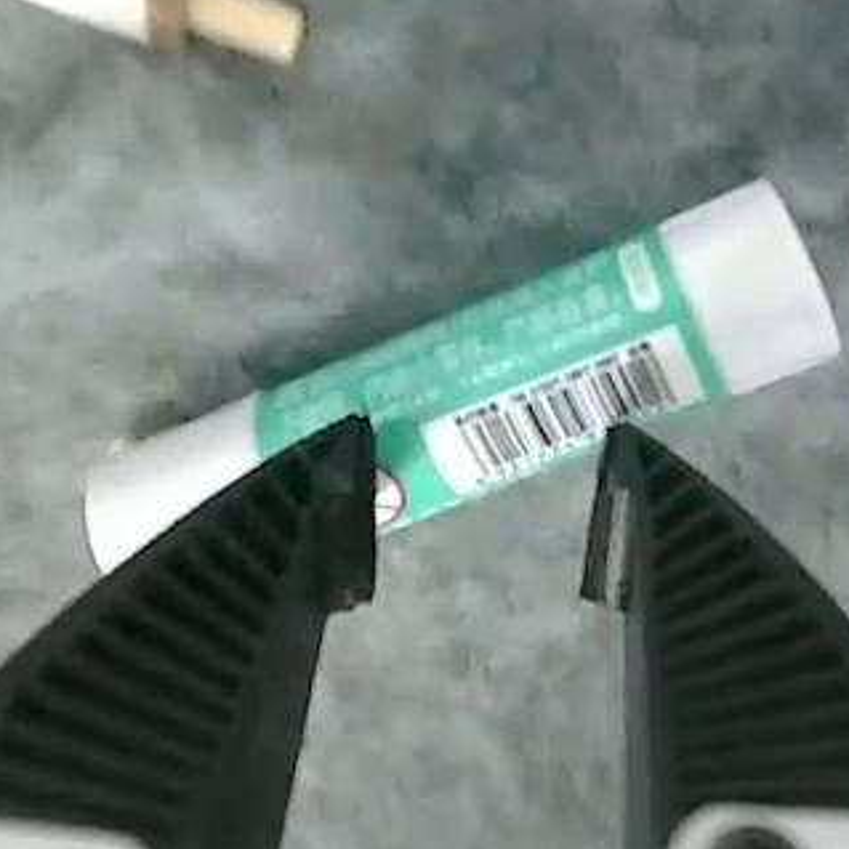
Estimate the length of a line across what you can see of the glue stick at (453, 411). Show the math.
Physical size ≈ 1.8 cm
Edge pixels: (420, 329), (487, 491)
Apparent size = √((487 - 420)² + (491 - 329)²) = 175 px
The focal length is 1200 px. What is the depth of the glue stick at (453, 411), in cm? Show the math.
Depth = focal length × physical size / apparent size = 1200 × 1.8 / 175 = 12.3 cm
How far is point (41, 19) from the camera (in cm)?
12.0
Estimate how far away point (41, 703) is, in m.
0.087
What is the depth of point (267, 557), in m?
0.107
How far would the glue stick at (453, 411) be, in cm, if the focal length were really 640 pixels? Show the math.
Depth = focal length × physical size / apparent size = 640 × 1.8 / 175 = 6.6 cm
